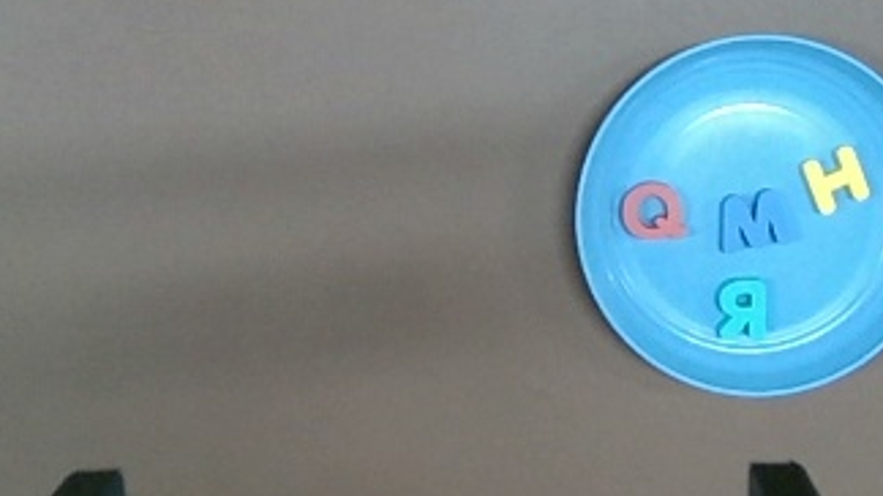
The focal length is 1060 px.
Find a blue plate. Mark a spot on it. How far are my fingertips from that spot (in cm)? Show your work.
Where the fingertips would meet: at (440, 481), depth ≈ 16.4 cm
Blue plate: at (761, 208), depth ≈ 57.9 cm
Forward = object depth − fingertip depth = 57.9 − 16.4 = 41.5 cm
Right of the fingertips ≈ 14.9 cm
Down from the fingertips ≈ 0.1 cm
Straight-line distance = √(forward² + right² + down²) = √(41.5² + 14.9² + 0.1²) = 44.1 cm
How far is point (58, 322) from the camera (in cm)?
60.4
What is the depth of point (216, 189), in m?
0.596
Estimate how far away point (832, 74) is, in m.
0.570
